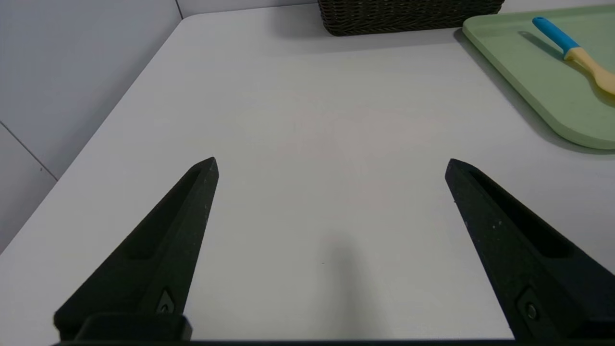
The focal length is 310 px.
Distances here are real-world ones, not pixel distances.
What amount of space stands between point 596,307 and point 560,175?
0.690 feet

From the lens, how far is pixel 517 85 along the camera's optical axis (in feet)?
0.983

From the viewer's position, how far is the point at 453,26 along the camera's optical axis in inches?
16.66

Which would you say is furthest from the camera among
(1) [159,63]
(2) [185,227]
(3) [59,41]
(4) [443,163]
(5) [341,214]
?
(1) [159,63]

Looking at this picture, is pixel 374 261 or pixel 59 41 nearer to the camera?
pixel 374 261

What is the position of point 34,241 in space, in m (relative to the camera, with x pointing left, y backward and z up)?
(0.203, -0.229, -0.049)

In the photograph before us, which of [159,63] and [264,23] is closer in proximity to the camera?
[159,63]

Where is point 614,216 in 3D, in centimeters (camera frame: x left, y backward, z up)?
(-19.9, -19.8, -2.7)

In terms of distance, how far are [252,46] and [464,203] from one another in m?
0.406

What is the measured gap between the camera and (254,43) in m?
0.445

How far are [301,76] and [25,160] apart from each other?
0.279 meters

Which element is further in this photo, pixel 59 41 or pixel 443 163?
pixel 59 41

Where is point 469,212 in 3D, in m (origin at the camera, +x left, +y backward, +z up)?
(-0.056, -0.106, -0.013)

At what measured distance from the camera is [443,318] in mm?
166

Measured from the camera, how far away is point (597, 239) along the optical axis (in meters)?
0.189

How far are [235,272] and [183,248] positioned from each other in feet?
0.393

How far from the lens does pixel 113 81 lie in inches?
15.09

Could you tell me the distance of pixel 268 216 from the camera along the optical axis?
22.5 cm

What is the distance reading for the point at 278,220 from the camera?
222 millimetres

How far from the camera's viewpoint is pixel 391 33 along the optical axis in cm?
42.9

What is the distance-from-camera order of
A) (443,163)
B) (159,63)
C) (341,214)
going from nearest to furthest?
(341,214), (443,163), (159,63)

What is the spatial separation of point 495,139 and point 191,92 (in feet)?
1.048

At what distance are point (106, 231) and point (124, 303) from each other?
0.201 m
